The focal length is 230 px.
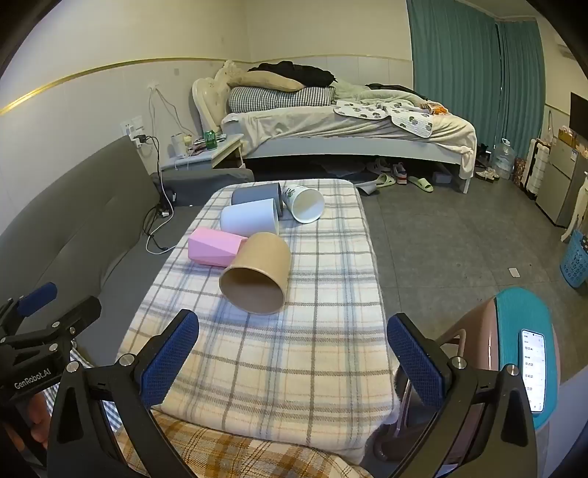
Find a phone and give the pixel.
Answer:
[533, 368]

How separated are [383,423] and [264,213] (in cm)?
36.0

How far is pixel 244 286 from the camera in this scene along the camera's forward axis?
320 millimetres

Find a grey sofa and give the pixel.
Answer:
(74,228)

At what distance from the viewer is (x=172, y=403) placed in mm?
200

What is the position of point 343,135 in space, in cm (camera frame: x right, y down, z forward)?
(34.7, -76.6, 140.6)

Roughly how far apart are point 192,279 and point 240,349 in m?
0.168

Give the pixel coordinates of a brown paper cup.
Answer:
(257, 272)

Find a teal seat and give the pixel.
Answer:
(517, 309)

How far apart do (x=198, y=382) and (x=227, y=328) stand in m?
0.088

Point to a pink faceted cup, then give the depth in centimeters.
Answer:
(215, 250), 35.0 centimeters

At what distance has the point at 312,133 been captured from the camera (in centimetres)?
143.9

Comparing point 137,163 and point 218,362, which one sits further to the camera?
point 137,163

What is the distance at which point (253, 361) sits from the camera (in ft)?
0.819

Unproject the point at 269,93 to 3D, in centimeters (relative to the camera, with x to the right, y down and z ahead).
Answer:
(-18.4, -119.4, 147.3)

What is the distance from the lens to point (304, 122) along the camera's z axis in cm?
141.4

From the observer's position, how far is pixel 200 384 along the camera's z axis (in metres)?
0.225

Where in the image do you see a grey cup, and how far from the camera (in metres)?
[255, 193], 0.445 metres

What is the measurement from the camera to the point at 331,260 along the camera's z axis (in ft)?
1.211

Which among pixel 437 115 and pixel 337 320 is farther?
pixel 437 115

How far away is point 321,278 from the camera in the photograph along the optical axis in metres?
0.342

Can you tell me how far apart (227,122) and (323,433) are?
5.884 feet

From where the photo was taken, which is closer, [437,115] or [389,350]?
[389,350]
